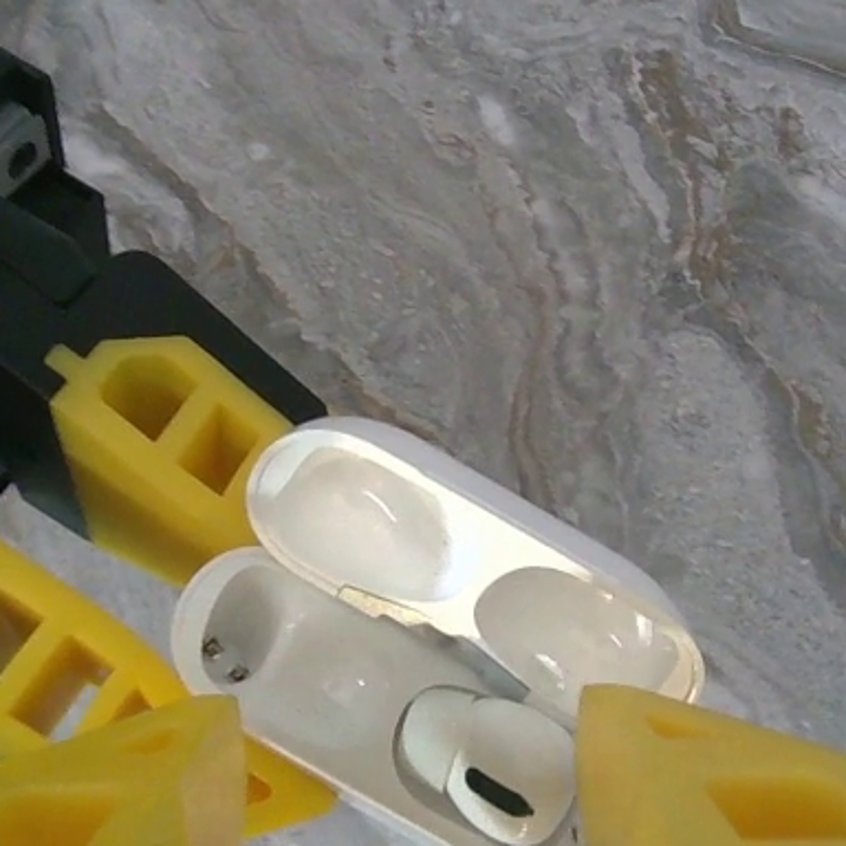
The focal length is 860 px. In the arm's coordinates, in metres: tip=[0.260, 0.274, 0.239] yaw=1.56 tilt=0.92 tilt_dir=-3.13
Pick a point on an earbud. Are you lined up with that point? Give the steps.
Earbud: pixel (490, 752)
Where the gripper would land if lowered vertically: (412, 735)
Offset right in the image ≈ 0.009 m
Offset up in the image ≈ -0.002 m
Image right, in the arm's axes = (cos(yaw), sin(yaw)) = (cos(1.56), sin(1.56)) = (0.011, 1.000)
Image up, in the arm's axes = (-sin(yaw), cos(yaw)) = (-1.000, 0.011)
Move = offset right × image right + offset up × image up = 0.009 × (0.011, 1.000) + (-0.002) × (-1.000, 0.011) = (0.002, 0.009) m
New position = tip + move = (0.260, 0.274) + (0.002, 0.009) = (0.262, 0.283) m
Length of the move = √(0.002² + 0.009²) = 0.009 m
Lined up (within 0.02 m)? 0.009 < 0.02, so yes
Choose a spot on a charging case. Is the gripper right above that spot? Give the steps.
Charging case: pixel (402, 580)
Where the gripper would land if lowered vertically: (412, 735)
Offset right in the image ≈ -0.001 m
Offset up in the image ≈ 0.018 m
Image right, in the arm's axes = (cos(yaw), sin(yaw)) = (cos(1.56), sin(1.56)) = (0.011, 1.000)
Image up, in the arm's axes = (-sin(yaw), cos(yaw)) = (-1.000, 0.011)
Move = offset right × image right + offset up × image up = -0.001 × (0.011, 1.000) + 0.018 × (-1.000, 0.011) = (-0.018, -0.001) m
New position = tip + move = (0.260, 0.274) + (-0.018, -0.001) = (0.242, 0.273) m
Length of the move = √((-0.018)² + (-0.001)²) = 0.018 m
Lined up (within 0.02 m)? 0.018 < 0.02, so yes
